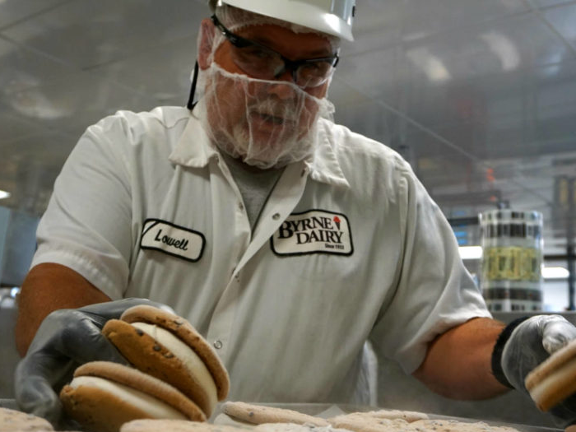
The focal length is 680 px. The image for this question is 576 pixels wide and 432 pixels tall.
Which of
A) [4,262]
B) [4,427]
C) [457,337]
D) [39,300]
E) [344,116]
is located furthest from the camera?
[344,116]

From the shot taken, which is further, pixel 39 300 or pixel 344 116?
pixel 344 116

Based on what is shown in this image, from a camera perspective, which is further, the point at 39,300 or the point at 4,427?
the point at 39,300

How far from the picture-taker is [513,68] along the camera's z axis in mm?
5179

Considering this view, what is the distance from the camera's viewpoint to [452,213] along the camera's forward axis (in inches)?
377

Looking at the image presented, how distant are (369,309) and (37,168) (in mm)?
7666

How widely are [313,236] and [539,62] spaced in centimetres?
401

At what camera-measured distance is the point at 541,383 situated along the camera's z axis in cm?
114

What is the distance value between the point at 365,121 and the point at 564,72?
6.00 ft

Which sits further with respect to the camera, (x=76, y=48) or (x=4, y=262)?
(x=76, y=48)

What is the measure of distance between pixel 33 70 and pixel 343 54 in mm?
2671

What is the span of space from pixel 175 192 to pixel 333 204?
416mm

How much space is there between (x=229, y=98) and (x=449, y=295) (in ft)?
2.37

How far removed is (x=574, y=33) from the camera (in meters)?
4.60

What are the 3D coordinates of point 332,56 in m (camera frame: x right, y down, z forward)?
(0.11, -0.40, 1.69)

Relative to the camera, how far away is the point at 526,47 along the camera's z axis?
4841mm

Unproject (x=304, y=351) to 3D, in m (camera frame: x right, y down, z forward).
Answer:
(0.04, 0.33, 1.63)

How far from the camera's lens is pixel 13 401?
1.02m

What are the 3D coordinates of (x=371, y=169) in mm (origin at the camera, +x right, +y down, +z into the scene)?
(227, -128, 1859)

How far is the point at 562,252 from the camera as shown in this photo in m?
11.4

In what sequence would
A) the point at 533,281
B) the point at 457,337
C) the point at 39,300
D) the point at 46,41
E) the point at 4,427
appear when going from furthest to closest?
the point at 46,41 > the point at 533,281 > the point at 457,337 > the point at 39,300 > the point at 4,427

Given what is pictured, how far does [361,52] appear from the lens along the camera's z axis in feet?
16.6

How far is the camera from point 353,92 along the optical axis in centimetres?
579
